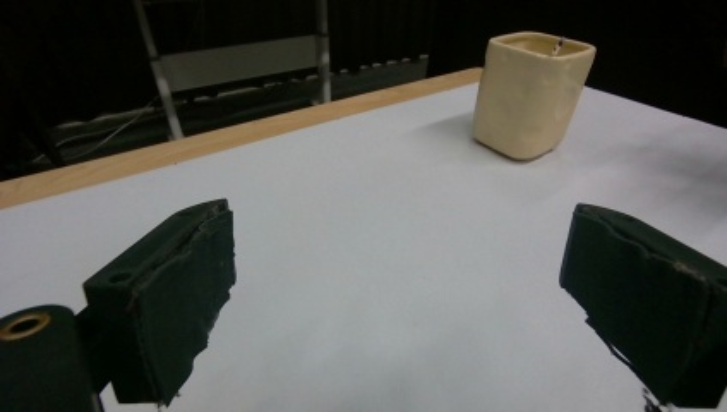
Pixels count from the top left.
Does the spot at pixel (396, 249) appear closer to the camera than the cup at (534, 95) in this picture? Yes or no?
Yes

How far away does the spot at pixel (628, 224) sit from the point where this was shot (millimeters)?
Around 78 millimeters.

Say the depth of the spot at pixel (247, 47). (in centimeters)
Around 164.7 centimeters.

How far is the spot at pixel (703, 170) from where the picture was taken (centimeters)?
Its depth is about 39.6 centimeters.

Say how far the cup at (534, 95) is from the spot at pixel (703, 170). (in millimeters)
It comes to 218 millimeters.

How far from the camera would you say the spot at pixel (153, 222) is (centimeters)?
Roughly 30.7 centimeters.

